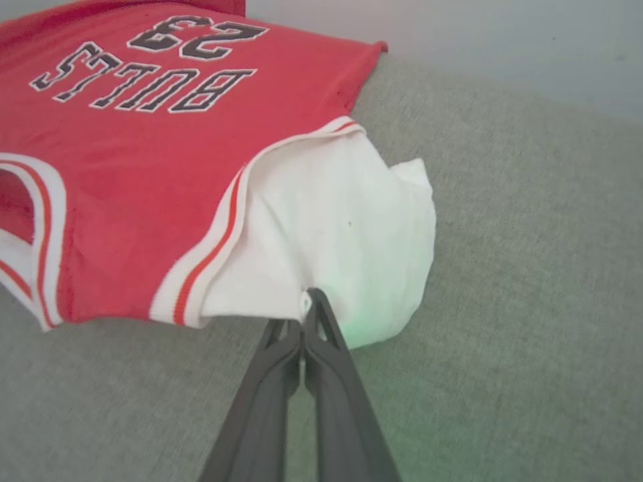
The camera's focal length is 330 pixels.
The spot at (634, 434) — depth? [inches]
5.6 inches

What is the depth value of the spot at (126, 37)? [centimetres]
25.4 centimetres

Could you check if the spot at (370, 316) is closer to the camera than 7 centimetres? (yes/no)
no

